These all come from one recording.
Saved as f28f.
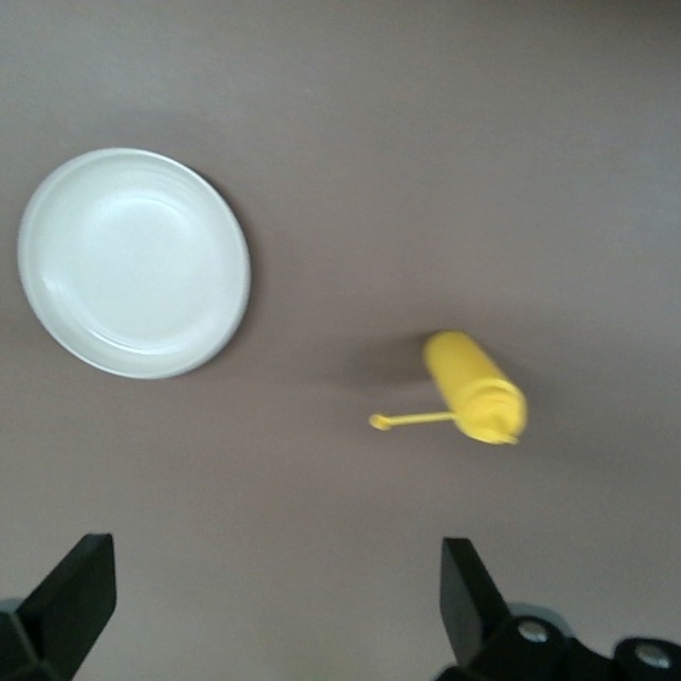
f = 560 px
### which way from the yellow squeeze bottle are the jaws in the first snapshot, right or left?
left

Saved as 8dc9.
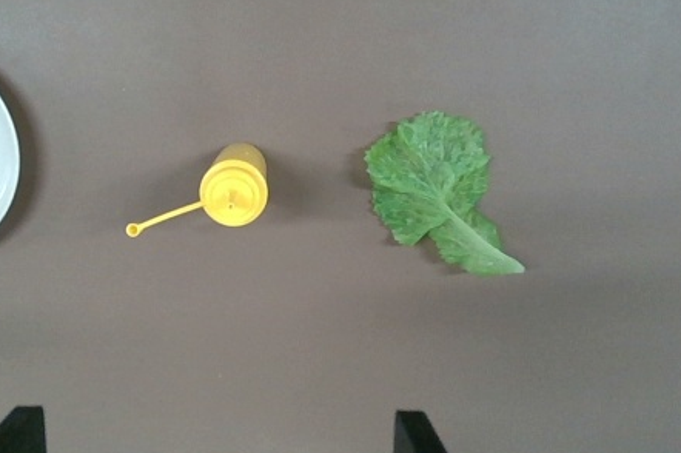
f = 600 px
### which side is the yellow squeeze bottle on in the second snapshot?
left

